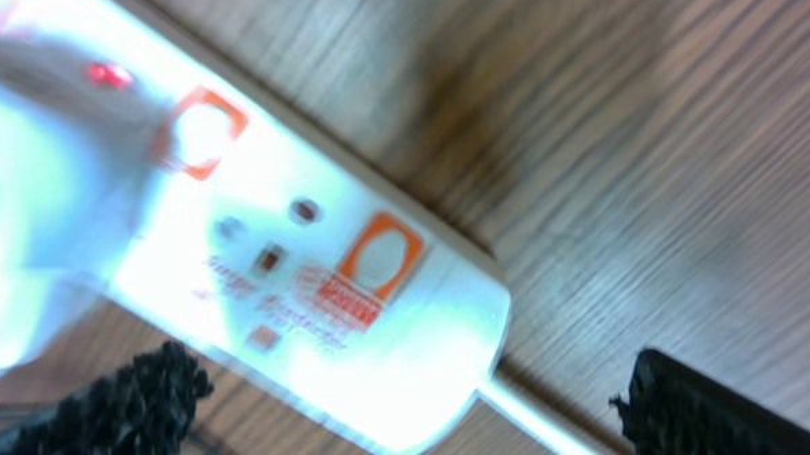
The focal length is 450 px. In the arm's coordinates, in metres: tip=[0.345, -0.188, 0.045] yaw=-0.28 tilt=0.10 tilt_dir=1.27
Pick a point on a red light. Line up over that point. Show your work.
Red light: at (108, 76)
Where the gripper would land: (416, 304)
Offset right in the picture ≈ -0.072 m
Offset up in the picture ≈ 0.059 m
Picture right, in the arm's axes = (cos(yaw), sin(yaw)) = (cos(-0.28), sin(-0.28)) = (0.961, -0.276)
Picture up, in the arm's axes = (-sin(yaw), cos(yaw)) = (0.276, 0.961)
Move = offset right * picture right + offset up * picture up = -0.072 * (0.961, -0.276) + 0.059 * (0.276, 0.961) = (-0.053, 0.077) m
Goal = tip + move = (0.345, -0.188) + (-0.053, 0.077) = (0.292, -0.111) m
Length of the move = sqrt((-0.053)^2 + 0.077^2) = 0.093 m
Lined up to begin with (within 0.02 m)? 0.093 >= 0.02, so no
